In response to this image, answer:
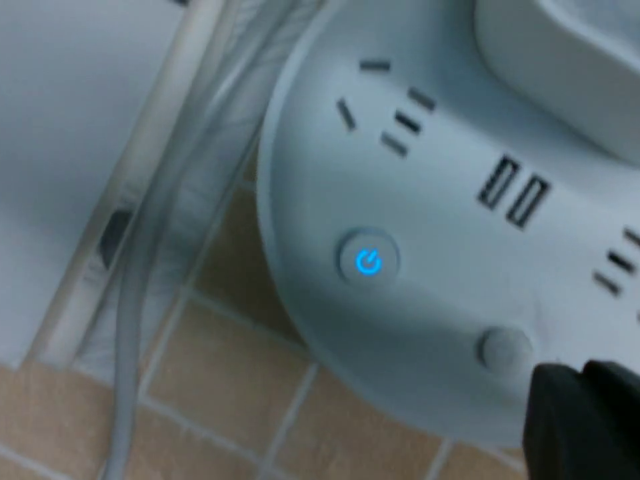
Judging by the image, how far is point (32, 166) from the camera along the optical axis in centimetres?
16.1

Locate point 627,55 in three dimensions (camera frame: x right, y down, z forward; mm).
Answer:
(49, -30, 95)

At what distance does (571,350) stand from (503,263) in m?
0.029

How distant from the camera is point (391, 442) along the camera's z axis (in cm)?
19.2

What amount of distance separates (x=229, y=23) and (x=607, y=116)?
0.105 meters

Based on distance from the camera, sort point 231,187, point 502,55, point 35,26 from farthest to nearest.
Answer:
point 231,187 → point 35,26 → point 502,55

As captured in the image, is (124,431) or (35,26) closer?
(35,26)

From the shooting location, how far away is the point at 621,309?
14.9cm

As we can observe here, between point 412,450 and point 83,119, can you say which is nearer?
point 83,119

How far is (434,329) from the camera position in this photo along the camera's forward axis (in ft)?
0.512

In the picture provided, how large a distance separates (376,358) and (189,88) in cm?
8.9

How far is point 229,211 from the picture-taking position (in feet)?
0.630

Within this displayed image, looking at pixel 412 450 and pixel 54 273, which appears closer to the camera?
pixel 54 273

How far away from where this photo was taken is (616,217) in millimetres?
147

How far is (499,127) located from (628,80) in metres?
0.049

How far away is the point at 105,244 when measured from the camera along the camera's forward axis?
17.4 centimetres

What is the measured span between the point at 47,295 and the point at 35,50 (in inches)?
2.46

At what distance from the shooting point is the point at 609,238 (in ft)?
0.486

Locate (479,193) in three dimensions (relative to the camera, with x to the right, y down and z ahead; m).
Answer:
(0.040, -0.012, 0.151)

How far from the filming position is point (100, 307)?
0.645 feet

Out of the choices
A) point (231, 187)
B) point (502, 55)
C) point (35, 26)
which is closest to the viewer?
point (502, 55)

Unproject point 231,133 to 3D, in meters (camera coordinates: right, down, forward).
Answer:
(-0.027, -0.033, 0.186)

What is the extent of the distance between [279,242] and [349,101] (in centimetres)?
4.1
